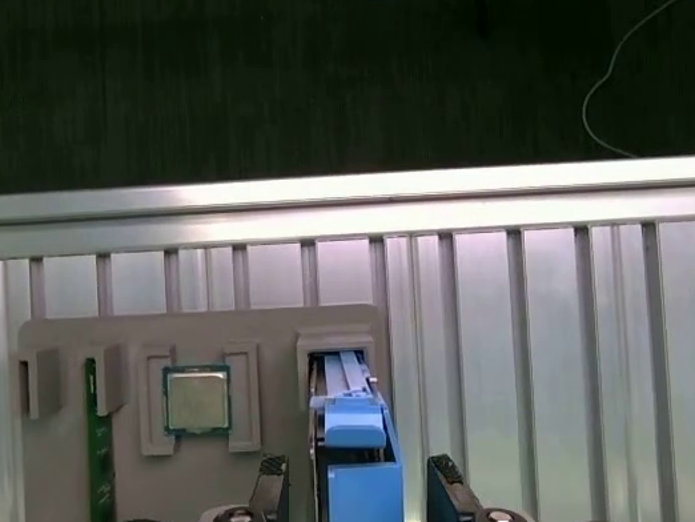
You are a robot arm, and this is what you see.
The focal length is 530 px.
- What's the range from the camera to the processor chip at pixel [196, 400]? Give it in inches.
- Estimated at 11.0 in.
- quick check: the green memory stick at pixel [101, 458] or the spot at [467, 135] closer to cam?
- The green memory stick at pixel [101, 458], it seems.
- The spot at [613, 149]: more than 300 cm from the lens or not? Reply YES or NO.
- NO
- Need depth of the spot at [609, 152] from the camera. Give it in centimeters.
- Maybe 115.0 cm.
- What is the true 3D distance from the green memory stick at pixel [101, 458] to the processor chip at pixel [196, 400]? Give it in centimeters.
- About 5.9 cm, straight-line.
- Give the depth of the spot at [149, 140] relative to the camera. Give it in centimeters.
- The depth is 110.1 cm.
